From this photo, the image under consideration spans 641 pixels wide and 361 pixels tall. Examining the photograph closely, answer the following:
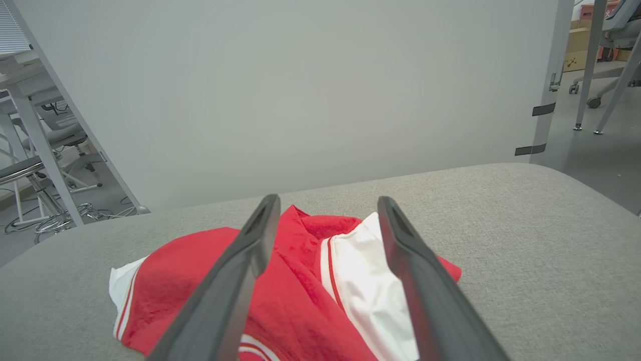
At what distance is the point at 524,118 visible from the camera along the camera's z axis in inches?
20.87

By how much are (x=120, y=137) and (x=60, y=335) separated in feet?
2.02

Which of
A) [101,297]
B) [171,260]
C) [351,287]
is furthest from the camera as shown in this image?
[101,297]

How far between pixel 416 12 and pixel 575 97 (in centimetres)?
201.5

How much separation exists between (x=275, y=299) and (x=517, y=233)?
26.6 cm

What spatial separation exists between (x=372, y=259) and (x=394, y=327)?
0.182 feet

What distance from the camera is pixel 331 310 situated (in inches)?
7.10

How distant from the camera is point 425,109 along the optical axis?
0.55 metres

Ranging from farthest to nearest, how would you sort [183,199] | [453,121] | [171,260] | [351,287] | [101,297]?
[183,199] → [453,121] → [101,297] → [171,260] → [351,287]

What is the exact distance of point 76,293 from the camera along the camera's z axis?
1.042 ft

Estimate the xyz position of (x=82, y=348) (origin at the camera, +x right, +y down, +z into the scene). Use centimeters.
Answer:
(-24.9, 17.6, 24.0)

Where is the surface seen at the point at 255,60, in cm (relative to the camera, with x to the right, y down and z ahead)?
(-14.7, -27.0, 54.7)

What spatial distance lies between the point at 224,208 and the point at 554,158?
1.44 metres

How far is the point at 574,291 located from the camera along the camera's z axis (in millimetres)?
199

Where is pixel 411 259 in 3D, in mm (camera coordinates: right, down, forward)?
(29, 25, 76)

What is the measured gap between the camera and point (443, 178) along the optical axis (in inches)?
15.80

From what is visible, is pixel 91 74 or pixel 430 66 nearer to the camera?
pixel 430 66

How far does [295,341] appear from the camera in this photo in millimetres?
167

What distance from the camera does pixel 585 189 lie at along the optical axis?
328 millimetres

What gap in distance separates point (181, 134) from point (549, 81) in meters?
0.89

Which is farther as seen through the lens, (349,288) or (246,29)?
(246,29)

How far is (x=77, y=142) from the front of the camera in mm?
2094

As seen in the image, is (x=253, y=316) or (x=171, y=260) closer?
(x=253, y=316)
